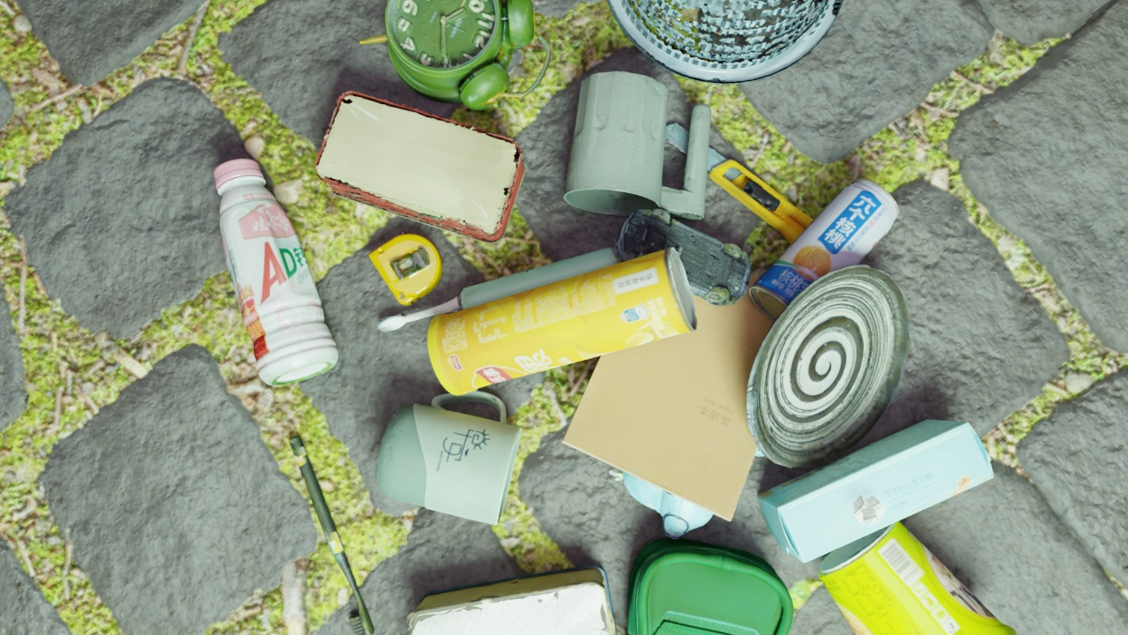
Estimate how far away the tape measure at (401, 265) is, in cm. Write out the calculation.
Edges: (392, 238), (428, 293)
Actual size across the view ≈ 5.9 cm
Apparent size = √((428 - 392)² + (293 - 238)²) = 66 px
Focal length ≈ 810 px
Depth = focal length · actual size / apparent size = 810 · 5.9 / 66 = 72.4 cm
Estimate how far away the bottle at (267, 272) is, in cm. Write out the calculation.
Edges: (239, 159), (303, 380)
Actual size across the view ≈ 20.2 cm
Apparent size = √((303 - 239)² + (380 - 159)²) = 230 px
Depth = focal length · actual size / apparent size = 810 · 20.2 / 230 = 71.1 cm
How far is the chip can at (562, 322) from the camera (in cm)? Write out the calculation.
Edges: (429, 360), (689, 286)
Actual size across the view ≈ 22.1 cm
Apparent size = √((689 - 429)² + (360 - 286)²) = 270 px
Depth = focal length · actual size / apparent size = 810 · 22.1 / 270 = 66.3 cm
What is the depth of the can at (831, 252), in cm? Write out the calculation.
Edges: (886, 191), (766, 315)
Actual size across the view ≈ 14.6 cm
Apparent size = √((886 - 766)² + (315 - 191)²) = 173 px
Depth = focal length · actual size / apparent size = 810 · 14.6 / 173 = 68.4 cm
